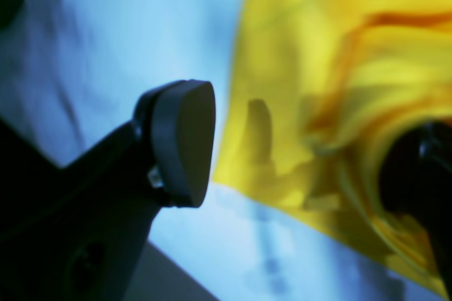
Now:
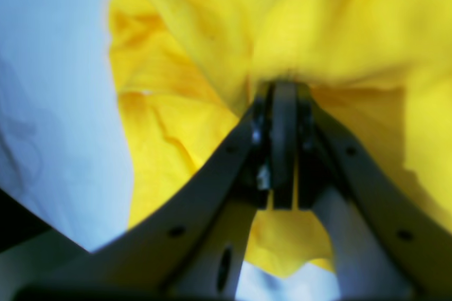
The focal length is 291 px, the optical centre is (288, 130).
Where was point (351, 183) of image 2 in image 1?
on the gripper
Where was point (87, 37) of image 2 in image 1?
[173, 3]
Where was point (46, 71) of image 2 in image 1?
[119, 33]
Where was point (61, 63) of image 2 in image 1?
[138, 26]
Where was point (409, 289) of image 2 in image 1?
on the gripper
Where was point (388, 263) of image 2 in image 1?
on the gripper
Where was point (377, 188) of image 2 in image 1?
on the gripper
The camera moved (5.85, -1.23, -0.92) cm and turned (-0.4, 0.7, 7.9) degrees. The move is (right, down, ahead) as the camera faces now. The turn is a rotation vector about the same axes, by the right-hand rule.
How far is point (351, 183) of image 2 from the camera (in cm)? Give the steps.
Match in image 1: it moves with the camera, so can't triangulate
Depth by eye ≈ 7.1 cm
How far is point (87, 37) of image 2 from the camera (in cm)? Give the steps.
Match in image 1: (173, 3)
Lens distortion: small
Without the rotation = (173, 3) rotated by (0.4, -0.7, -7.9) degrees = (152, 17)
Disparity in x = 152 - 87 = 65 px
Pixels from centre = 152 - 288 = -136 px
Depth = (focal length · move right - pixels from centre · move ahead) / disparity = (291 · 5.85 - (-136) · (-0.92)) / 65 = (1702.35 - 125.12) / 65 = 1577.23 / 65 = 24.3 cm
